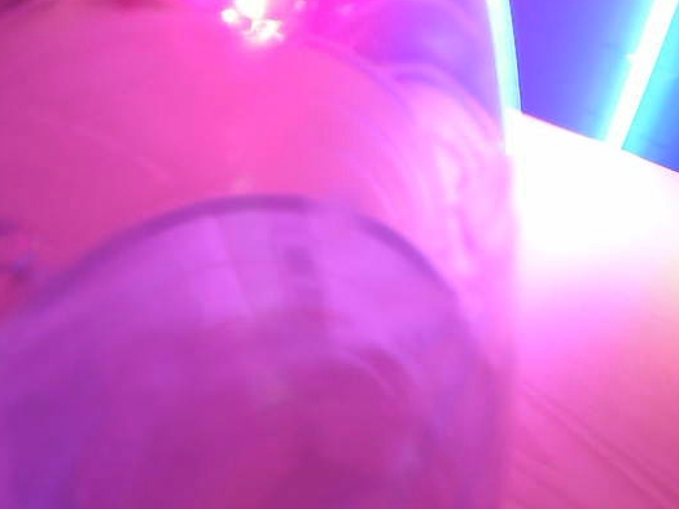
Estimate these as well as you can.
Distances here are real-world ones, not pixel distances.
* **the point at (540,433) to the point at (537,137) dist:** 365 mm
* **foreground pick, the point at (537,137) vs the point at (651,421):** the point at (651,421)
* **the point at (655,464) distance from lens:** 268 mm
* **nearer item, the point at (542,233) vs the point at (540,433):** the point at (540,433)
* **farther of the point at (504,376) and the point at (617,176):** the point at (617,176)
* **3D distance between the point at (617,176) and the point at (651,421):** 283 mm
